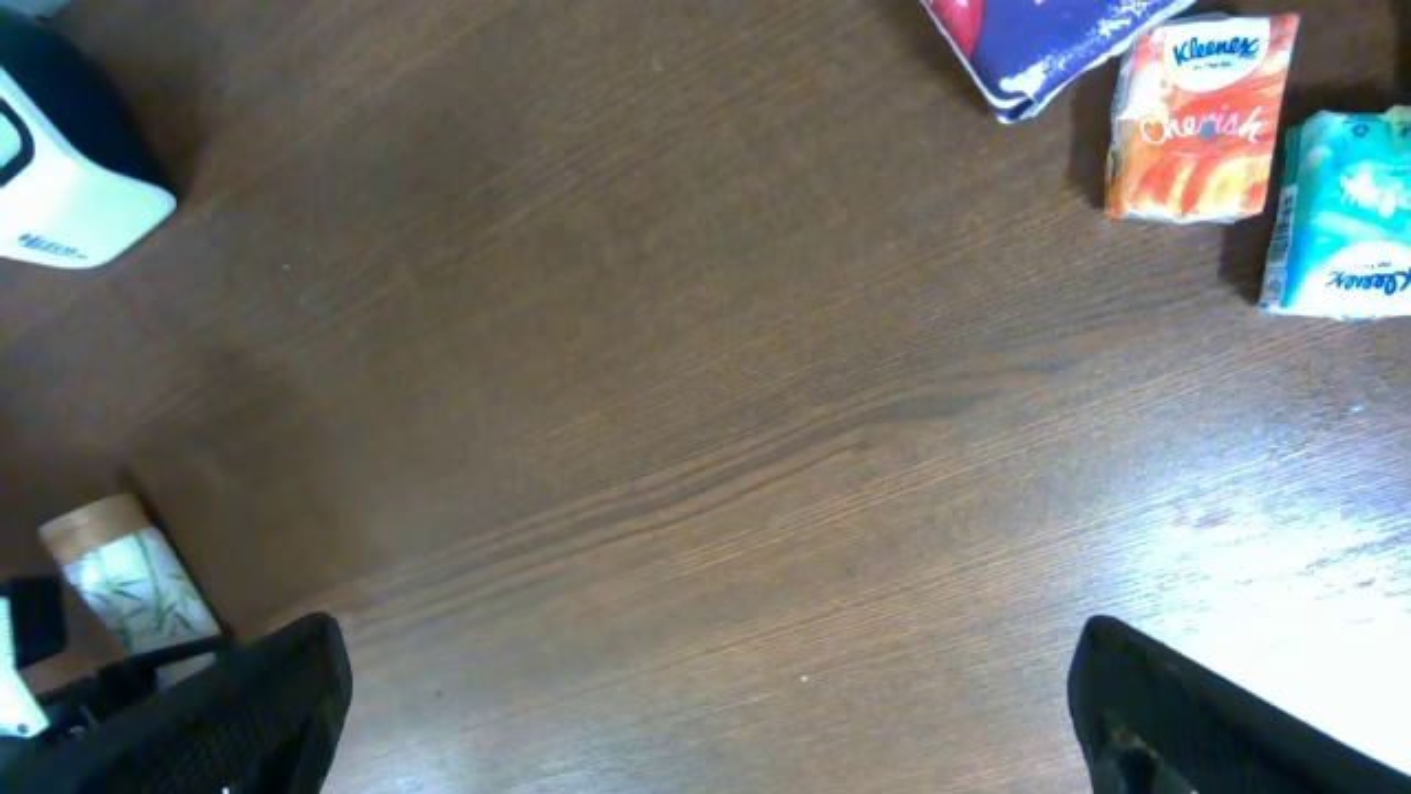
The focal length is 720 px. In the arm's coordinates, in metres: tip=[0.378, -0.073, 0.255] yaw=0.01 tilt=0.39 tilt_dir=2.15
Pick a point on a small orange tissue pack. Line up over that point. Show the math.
Small orange tissue pack: pixel (1198, 102)
Spot straight below the gripper: (819, 412)
Gap right in the image ≈ 0.147 m
Gap up in the image ≈ 0.130 m
Image right, in the arm's axes = (cos(yaw), sin(yaw)) = (cos(0.01), sin(0.01)) = (1.000, 0.010)
Image up, in the arm's axes = (-sin(yaw), cos(yaw)) = (-0.010, 1.000)
Move = gap right × image right + gap up × image up = 0.147 × (1.000, 0.010) + 0.130 × (-0.010, 1.000) = (0.146, 0.131) m
Target = tip + move = (0.378, -0.073) + (0.146, 0.131) = (0.524, 0.058) m
Distance to move = √(0.146² + 0.131²) = 0.196 m
Already lined up (within 0.02 m)? 0.196 ≥ 0.02, so no
